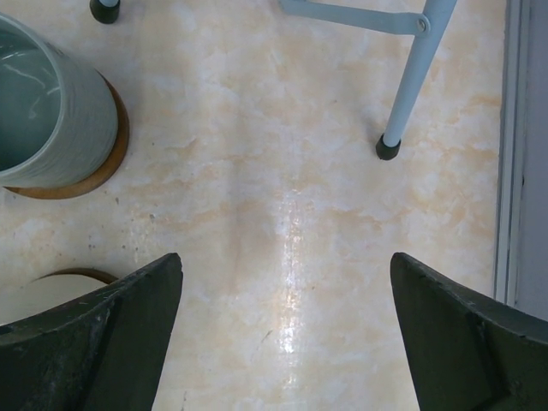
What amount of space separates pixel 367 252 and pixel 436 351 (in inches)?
9.06

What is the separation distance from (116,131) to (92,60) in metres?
0.062

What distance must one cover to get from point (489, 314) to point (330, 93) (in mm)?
269

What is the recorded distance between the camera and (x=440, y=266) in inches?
13.23

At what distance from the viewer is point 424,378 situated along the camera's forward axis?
0.109 metres

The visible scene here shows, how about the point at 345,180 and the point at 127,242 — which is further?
the point at 345,180

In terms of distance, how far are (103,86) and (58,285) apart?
5.77 inches

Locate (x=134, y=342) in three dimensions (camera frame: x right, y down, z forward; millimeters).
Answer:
(-38, 38, 103)

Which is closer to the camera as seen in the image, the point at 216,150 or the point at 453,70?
the point at 216,150

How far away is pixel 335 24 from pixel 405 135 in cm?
11.6

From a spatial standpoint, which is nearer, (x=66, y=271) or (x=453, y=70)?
(x=66, y=271)

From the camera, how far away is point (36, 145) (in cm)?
28.4

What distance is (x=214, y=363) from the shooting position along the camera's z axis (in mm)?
312

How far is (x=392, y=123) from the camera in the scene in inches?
10.70

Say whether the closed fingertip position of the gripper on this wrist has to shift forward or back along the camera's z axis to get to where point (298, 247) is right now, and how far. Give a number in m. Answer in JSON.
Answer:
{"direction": "forward", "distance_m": 0.171}

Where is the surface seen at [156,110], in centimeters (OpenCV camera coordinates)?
(-9.4, -7.6, 30.4)

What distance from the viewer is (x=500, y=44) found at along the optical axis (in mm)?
342

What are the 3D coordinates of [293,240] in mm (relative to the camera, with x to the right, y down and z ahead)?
(17, 30, 319)

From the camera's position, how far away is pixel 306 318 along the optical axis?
321mm

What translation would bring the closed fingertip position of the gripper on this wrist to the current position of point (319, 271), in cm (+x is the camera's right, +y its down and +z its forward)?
(3.5, 3.6, 17.3)

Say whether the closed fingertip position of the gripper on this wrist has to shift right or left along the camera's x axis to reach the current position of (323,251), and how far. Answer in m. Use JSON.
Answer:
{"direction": "right", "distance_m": 0.038}

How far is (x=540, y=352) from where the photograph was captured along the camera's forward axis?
5.8cm

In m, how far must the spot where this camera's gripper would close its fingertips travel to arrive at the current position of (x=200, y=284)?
0.179

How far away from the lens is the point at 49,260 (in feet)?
0.968

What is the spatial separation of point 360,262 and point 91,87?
245 mm
